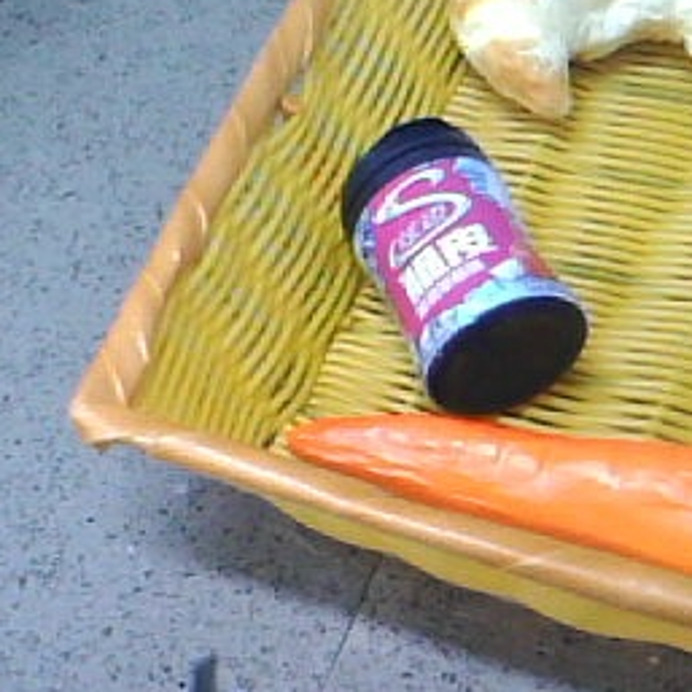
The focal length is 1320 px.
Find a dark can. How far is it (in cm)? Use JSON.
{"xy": [486, 313], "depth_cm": 35.1}
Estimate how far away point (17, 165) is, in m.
0.479
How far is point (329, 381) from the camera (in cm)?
39.7
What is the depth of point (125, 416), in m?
0.316
